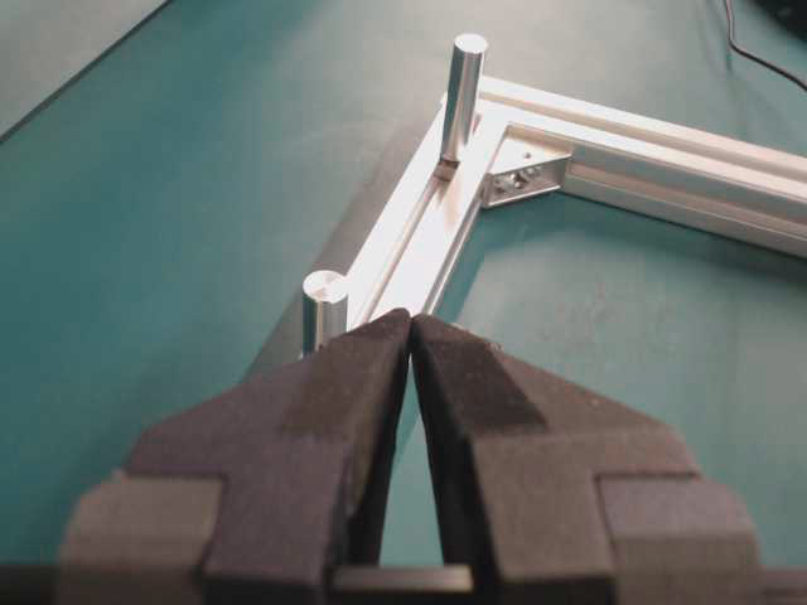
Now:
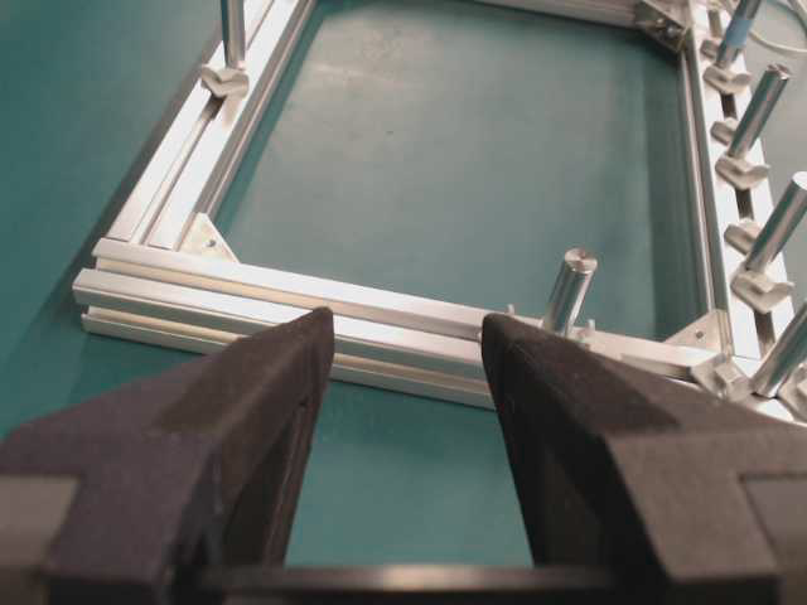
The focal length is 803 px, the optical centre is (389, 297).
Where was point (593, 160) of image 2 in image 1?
out of view
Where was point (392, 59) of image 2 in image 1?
[594, 355]
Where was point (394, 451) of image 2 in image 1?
out of view
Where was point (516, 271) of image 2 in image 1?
out of view
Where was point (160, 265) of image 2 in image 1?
out of view
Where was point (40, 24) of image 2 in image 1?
[50, 241]
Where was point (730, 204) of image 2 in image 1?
out of view
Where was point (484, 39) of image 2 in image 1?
[748, 320]
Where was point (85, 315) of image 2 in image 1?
out of view
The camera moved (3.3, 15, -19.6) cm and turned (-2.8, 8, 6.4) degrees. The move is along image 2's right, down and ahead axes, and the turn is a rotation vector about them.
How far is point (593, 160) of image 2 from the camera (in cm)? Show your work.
Match in image 1: out of view, so can't triangulate
Depth by eye: about 45.7 cm
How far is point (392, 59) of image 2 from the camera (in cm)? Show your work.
Match in image 1: (594, 355)
Lens distortion: small
With the camera's turn undone = (594, 355) rotated by (2.8, -8, -6.4) degrees = (481, 298)
Shift in y = 298 - 59 = 239 px
Pixels from centre = 298 - 297 = 1 px
Depth = (focal length * move down - pixels from centre * move ahead) / shift = (803 * 15 - 1 * (-19.6)) / 239 = (12045 - (-19.6)) / 239 = 12064.6 / 239 = 50.5 cm
